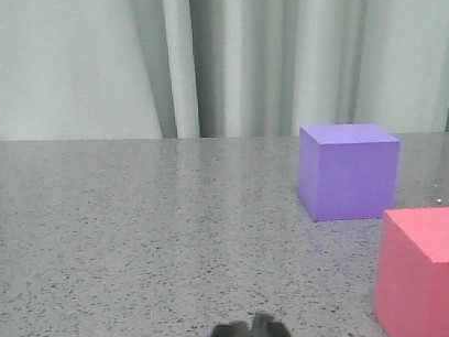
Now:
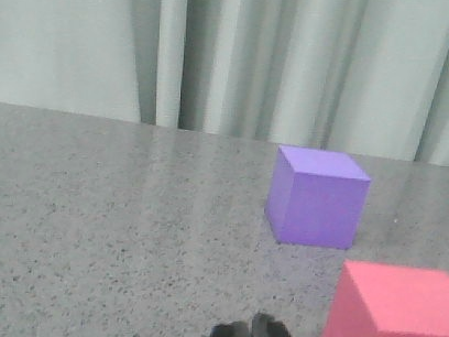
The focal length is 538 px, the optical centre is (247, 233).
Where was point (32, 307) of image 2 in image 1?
[73, 308]
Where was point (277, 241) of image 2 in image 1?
[314, 220]
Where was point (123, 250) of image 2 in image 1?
[158, 248]
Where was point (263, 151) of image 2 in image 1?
[288, 145]
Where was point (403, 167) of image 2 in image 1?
[435, 138]
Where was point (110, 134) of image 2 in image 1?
[134, 153]
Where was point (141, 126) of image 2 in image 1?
[163, 141]
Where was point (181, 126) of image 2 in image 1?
[202, 135]
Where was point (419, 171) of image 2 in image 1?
out of view
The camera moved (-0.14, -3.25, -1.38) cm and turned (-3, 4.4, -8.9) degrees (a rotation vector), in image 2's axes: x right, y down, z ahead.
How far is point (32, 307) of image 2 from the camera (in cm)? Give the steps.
In image 1: (73, 308)
Lens distortion: small
Without the rotation = (73, 308) rotated by (3, -4.4, 8.9) degrees = (20, 250)
Disparity in y = 250 - 307 = -57 px
Pixels from centre = 250 - 233 = 17 px
Depth = (focal length * move down - pixels from centre * move ahead) / disparity = (538 * (-3.25) - 17 * (-1.38)) / (-57) = (-1748.5 - (-23.46)) / (-57) = -1725.04 / (-57) = 30.3 cm
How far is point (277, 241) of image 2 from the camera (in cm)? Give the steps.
In image 1: (314, 220)
Lens distortion: small
Without the rotation = (314, 220) rotated by (3, -4.4, 8.9) degrees = (276, 199)
Disparity in y = 199 - 241 = -42 px
Pixels from centre = 199 - 233 = -34 px
Depth = (focal length * move down - pixels from centre * move ahead) / disparity = (538 * (-3.25) - (-34) * (-1.38)) / (-42) = (-1748.5 - 46.92) / (-42) = -1795.42 / (-42) = 42.7 cm
